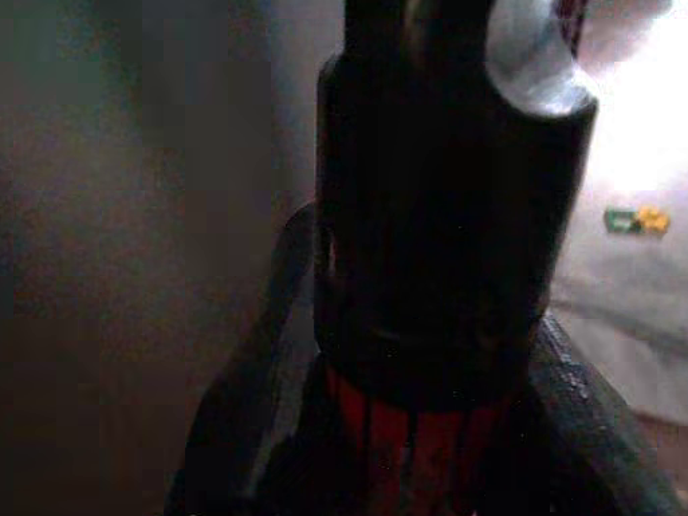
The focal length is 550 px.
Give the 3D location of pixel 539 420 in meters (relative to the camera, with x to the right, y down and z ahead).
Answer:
(0.022, 0.018, 0.060)

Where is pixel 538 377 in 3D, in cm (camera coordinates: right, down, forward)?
(2.2, 1.4, 6.2)

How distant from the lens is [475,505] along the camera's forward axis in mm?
71

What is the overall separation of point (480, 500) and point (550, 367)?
0.068ft

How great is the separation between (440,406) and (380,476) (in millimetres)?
14

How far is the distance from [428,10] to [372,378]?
3.9 centimetres

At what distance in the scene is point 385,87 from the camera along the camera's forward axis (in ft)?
0.196

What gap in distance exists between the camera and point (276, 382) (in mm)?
60

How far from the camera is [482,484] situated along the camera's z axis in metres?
0.069

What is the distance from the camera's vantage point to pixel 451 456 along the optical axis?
63 mm

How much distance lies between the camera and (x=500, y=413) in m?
0.062

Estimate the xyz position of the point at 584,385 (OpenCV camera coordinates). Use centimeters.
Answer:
(2.8, 1.5, 6.2)

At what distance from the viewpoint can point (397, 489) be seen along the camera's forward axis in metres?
0.066

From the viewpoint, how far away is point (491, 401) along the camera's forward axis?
6.0cm

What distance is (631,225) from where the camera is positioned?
1.226 m
